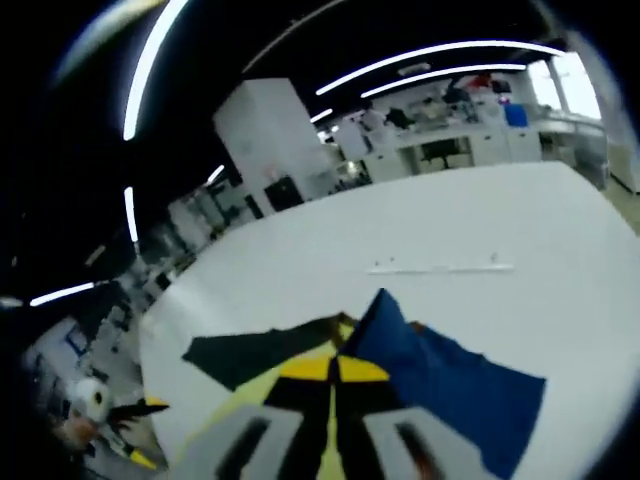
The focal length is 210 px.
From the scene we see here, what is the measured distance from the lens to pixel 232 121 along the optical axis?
7.490 feet

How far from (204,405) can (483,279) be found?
0.54 m

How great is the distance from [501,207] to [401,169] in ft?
5.94

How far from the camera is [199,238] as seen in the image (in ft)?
16.36

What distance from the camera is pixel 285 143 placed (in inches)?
94.55

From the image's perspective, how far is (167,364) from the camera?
0.43 meters

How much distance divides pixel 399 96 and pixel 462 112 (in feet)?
6.30

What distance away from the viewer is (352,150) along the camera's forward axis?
2127mm

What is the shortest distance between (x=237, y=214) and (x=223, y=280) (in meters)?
5.21

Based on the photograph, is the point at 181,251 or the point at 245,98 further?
the point at 181,251

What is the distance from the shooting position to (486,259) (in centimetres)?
28.9

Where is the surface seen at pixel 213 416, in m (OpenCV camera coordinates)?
(-0.204, 0.277, 0.247)

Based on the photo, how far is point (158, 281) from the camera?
12.005ft

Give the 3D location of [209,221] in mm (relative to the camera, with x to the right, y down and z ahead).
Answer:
(-3426, -1061, 5210)

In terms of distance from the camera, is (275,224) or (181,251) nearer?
(275,224)

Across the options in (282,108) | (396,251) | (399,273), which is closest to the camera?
(399,273)

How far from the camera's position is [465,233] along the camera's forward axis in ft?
1.21
